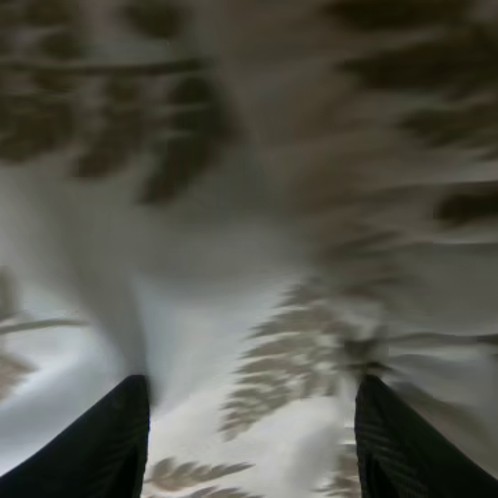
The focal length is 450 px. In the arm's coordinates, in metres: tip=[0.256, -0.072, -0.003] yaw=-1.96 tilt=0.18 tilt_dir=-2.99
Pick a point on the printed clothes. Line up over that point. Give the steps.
Printed clothes: pixel (228, 277)
Going straight down, the gripper lands at: (248, 387)
Error right in the image ≈ -0.003 m
Error up in the image ≈ 0.029 m
Image right, in the arm's axes = (cos(yaw), sin(yaw)) = (cos(-1.96), sin(-1.96)) = (-0.379, -0.925)
Image up, in the arm's axes = (-sin(yaw), cos(yaw)) = (0.925, -0.379)
Move = error right * image right + error up * image up = -0.003 * (-0.379, -0.925) + 0.029 * (0.925, -0.379) = (0.028, -0.008) m
New position = tip + move = (0.256, -0.072) + (0.028, -0.008) = (0.284, -0.080) m
Length of the move = sqrt(0.028^2 + (-0.008)^2) = 0.029 m
Lined up to begin with (within 0.02 m)? 0.029 >= 0.02, so no
